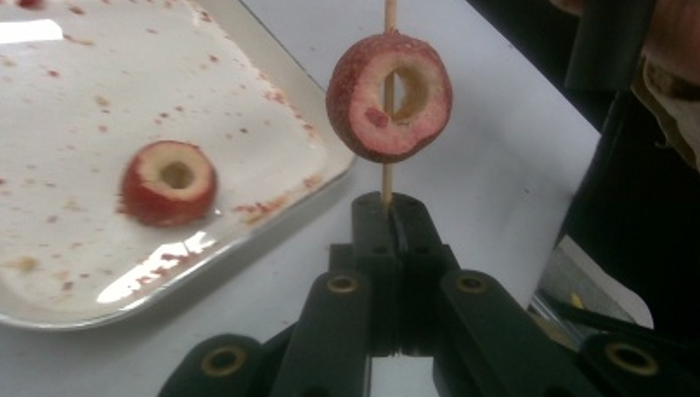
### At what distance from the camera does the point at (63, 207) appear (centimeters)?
12.1 cm from the camera.

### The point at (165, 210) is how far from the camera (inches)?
Close to 4.9 in.

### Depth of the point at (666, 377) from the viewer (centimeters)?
About 5.1 cm from the camera.

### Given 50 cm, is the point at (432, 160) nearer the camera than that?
Yes.

